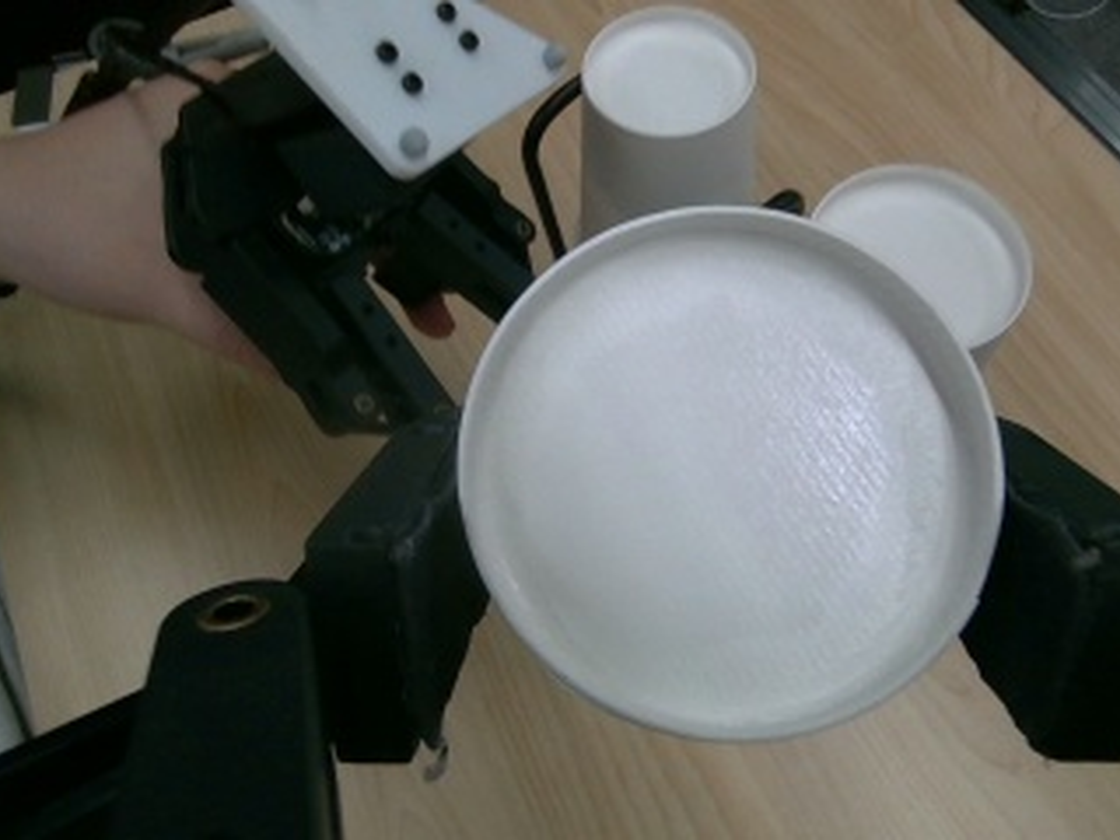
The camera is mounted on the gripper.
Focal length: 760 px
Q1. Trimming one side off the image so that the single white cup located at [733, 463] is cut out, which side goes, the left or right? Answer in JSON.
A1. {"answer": "right"}

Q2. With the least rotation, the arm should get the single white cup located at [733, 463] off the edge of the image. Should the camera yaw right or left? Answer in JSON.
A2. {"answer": "left"}

